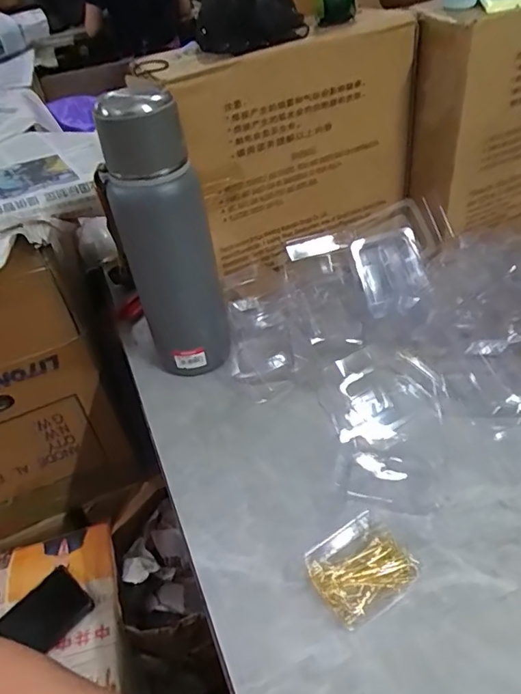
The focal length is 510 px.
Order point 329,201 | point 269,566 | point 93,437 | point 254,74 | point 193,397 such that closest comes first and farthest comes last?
point 269,566 → point 254,74 → point 193,397 → point 329,201 → point 93,437

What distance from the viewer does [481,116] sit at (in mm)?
546

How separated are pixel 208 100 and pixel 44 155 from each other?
0.281 m

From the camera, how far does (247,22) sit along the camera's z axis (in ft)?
1.608

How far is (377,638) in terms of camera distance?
34.3cm

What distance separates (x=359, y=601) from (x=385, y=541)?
50 mm

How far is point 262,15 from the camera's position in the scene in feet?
1.647

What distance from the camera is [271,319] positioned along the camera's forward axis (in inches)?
22.84

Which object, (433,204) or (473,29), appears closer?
(473,29)

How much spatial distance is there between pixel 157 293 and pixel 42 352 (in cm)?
20.6

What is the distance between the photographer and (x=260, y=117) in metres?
0.512

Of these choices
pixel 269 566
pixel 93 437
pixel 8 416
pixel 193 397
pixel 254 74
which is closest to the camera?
pixel 269 566

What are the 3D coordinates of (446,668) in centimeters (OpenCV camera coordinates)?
(12.0, 20.7, 32.8)

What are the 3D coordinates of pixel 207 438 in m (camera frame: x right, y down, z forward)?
(-0.052, 0.089, 0.496)

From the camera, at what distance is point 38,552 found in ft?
2.372

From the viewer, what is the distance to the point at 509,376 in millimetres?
497

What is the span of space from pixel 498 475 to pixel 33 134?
774 mm

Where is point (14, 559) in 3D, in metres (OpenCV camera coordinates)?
(-0.344, 0.297, 0.712)

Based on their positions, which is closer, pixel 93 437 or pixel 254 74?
pixel 254 74

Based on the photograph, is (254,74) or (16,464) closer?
(254,74)

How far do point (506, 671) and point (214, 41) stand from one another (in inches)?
22.73

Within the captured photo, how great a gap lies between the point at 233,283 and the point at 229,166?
0.140 metres

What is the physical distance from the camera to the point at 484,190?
0.609 metres
